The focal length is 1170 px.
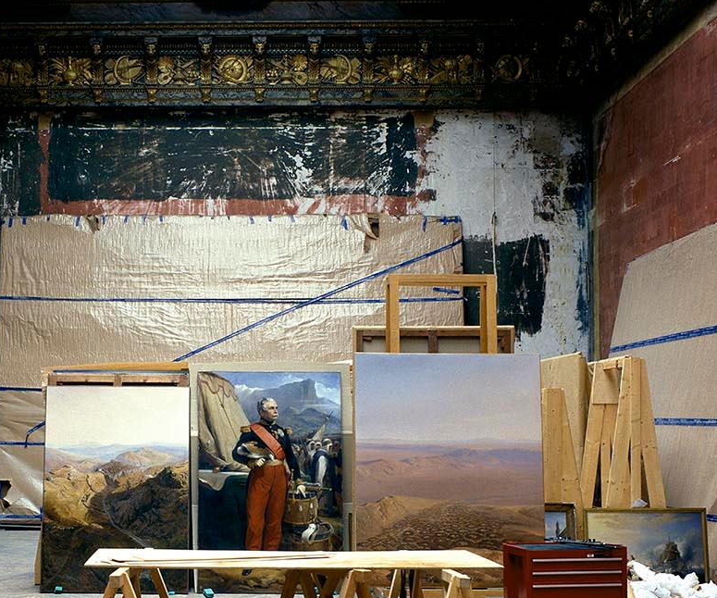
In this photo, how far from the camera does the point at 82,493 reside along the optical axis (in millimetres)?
8190

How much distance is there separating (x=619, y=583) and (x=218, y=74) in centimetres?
934

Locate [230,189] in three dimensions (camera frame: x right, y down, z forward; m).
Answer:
(-1.51, -1.30, 13.66)

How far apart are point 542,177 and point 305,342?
3.40 metres

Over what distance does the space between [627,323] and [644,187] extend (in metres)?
1.40

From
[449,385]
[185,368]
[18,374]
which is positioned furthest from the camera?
[18,374]

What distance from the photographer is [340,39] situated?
13581mm

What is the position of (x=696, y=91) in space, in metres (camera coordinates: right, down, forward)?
(3.00, -1.86, 10.62)

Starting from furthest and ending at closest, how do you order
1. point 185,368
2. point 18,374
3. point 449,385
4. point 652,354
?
point 18,374, point 652,354, point 185,368, point 449,385

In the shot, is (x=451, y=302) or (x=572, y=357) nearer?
(x=572, y=357)

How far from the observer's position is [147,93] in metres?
13.6

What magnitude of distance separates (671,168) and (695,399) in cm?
269

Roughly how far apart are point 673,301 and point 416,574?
512cm

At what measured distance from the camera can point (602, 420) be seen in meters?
9.23

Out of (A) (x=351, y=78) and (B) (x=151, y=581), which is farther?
(A) (x=351, y=78)

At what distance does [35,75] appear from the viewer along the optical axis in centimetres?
1349

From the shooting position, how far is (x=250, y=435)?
8.45 metres

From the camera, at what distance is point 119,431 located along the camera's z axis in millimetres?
8302

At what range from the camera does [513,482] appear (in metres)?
7.30

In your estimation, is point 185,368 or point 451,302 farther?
point 451,302

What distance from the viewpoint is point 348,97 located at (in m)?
13.7

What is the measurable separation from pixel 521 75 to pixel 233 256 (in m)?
4.00

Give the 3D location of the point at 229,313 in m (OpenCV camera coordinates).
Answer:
(-1.48, 0.16, 13.27)
